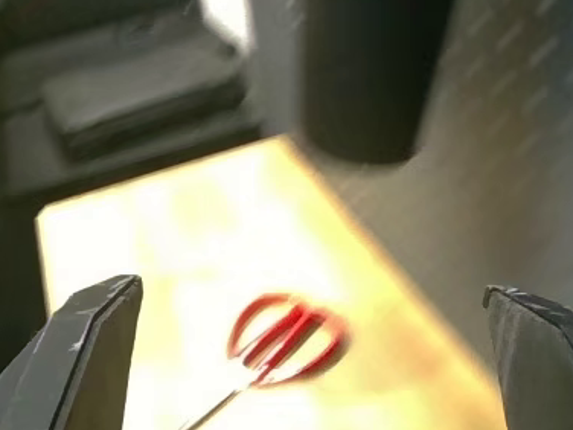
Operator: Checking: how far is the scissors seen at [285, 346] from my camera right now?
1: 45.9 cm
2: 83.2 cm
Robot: 1
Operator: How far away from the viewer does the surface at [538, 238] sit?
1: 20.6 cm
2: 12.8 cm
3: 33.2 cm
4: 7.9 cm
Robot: 3
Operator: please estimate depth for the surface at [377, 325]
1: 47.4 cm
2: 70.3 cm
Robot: 1
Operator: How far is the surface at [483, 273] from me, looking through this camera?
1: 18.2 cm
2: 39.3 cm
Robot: 2
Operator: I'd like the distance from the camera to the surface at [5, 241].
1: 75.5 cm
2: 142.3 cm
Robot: 1
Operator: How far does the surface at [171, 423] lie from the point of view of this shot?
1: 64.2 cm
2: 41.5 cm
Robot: 2
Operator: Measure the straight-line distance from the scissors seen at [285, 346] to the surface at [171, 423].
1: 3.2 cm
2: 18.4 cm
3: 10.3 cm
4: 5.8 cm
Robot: 3
